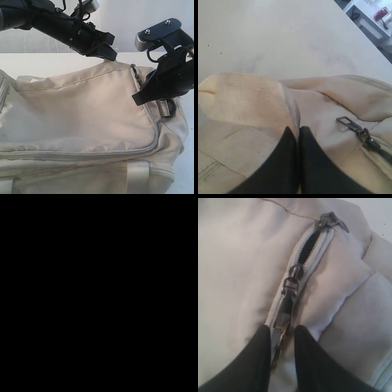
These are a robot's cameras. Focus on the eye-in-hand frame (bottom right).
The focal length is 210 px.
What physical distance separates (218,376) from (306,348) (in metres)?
0.037

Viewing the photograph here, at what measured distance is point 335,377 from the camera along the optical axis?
72mm

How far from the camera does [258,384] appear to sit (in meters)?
0.070

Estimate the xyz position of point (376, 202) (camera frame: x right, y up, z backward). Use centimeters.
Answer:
(14.5, 16.7, -38.7)

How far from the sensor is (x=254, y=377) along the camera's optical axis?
0.071 meters

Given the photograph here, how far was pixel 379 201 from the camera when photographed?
1.273 ft

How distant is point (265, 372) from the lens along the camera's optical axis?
0.312 feet

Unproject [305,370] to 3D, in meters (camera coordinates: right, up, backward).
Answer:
(0.004, -0.029, -0.084)

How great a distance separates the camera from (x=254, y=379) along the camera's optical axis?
0.069m

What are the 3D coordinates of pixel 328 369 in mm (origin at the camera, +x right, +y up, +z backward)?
(12, -26, -77)

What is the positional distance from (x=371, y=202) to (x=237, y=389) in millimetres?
407

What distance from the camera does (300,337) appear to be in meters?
0.103

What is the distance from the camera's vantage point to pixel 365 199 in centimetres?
38.5

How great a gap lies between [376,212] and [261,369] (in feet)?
1.248

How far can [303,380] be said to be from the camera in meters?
0.091
